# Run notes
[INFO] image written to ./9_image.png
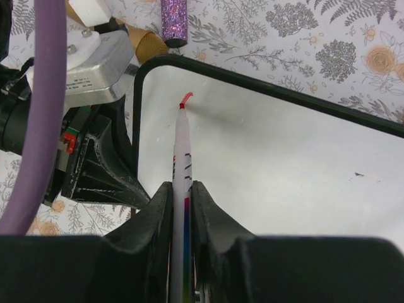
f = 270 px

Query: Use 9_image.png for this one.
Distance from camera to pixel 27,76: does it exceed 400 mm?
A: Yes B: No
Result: B
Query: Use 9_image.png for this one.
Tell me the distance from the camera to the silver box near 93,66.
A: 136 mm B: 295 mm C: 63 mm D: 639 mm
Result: A
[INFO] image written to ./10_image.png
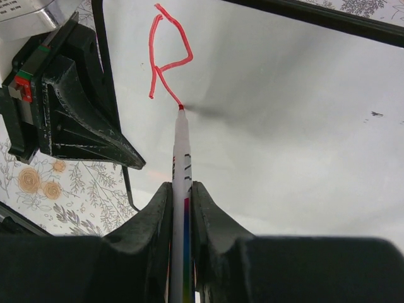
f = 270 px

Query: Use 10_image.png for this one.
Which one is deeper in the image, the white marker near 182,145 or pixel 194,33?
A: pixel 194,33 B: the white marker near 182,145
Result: B
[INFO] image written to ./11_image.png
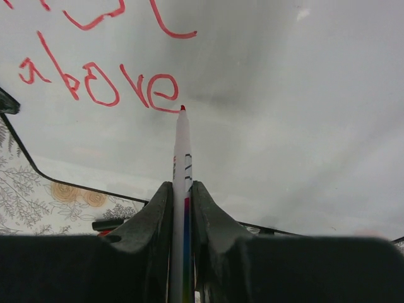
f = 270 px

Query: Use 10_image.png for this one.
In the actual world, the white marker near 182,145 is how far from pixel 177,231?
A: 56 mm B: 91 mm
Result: A
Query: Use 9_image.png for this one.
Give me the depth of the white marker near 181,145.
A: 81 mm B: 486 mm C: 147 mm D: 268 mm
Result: C
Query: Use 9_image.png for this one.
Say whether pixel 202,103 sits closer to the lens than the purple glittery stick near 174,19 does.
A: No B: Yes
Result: B
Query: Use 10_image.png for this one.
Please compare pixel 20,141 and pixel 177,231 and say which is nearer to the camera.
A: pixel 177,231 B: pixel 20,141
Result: A
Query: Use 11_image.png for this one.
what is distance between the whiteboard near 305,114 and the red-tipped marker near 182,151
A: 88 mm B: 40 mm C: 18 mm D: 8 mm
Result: A
